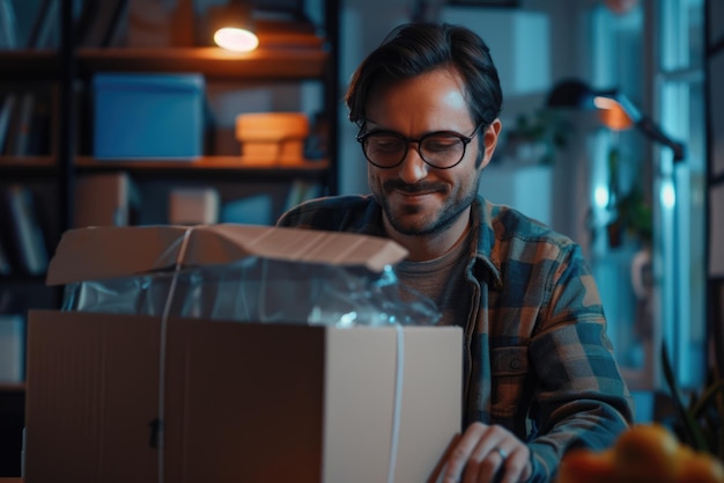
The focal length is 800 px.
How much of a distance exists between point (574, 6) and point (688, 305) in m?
1.49

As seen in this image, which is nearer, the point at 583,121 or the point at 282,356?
the point at 282,356

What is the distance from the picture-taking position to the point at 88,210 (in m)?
2.82

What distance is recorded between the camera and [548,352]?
1.13m

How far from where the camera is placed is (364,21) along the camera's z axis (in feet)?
12.1

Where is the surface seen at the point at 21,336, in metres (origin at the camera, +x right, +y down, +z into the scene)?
(-1.20, 0.33, 2.82)

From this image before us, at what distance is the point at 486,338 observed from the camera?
1195 mm

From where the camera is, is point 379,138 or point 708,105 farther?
point 708,105

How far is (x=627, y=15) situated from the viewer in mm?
3707

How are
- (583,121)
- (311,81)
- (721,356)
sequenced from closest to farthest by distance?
1. (721,356)
2. (311,81)
3. (583,121)

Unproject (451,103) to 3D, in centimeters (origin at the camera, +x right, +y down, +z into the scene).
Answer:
(14, -21, 121)

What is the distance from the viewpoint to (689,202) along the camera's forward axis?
3.35 metres

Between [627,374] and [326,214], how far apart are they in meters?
2.39

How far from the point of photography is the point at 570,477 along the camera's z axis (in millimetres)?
505

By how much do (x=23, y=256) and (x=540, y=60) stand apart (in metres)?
2.42

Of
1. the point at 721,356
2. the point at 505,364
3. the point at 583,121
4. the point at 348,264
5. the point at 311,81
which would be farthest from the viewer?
the point at 583,121

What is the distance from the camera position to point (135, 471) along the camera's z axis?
76 centimetres

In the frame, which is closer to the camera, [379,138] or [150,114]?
[379,138]

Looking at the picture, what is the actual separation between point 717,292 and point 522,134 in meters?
1.23

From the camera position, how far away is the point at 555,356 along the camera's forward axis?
1.11m

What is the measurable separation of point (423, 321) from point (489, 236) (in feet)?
1.73

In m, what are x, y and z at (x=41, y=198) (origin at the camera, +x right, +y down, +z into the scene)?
(-1.24, -0.16, 3.08)

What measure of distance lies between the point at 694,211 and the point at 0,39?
281 cm
